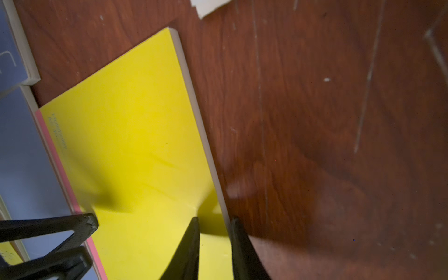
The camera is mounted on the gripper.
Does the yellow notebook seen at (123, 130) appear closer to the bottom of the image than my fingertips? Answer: No.
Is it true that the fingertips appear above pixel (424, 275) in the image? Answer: Yes.
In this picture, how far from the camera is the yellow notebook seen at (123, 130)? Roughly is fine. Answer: Roughly 4 inches.
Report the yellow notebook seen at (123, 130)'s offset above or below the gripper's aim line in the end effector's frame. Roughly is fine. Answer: Up 2 inches.
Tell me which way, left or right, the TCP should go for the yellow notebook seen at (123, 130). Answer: Left.
